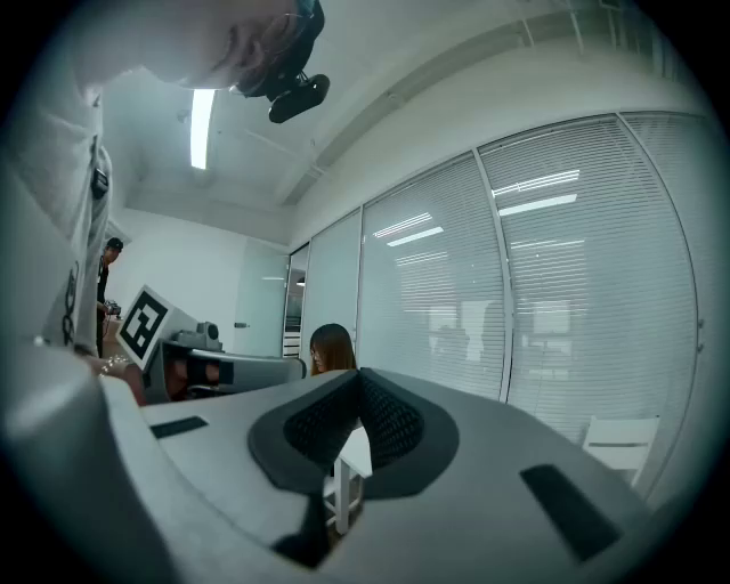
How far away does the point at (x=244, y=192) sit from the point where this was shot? ~252.1 cm
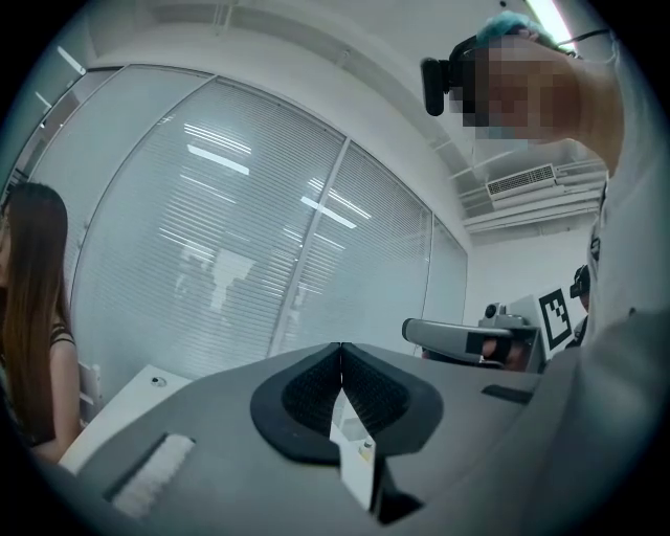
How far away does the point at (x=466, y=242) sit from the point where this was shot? ~181.5 cm
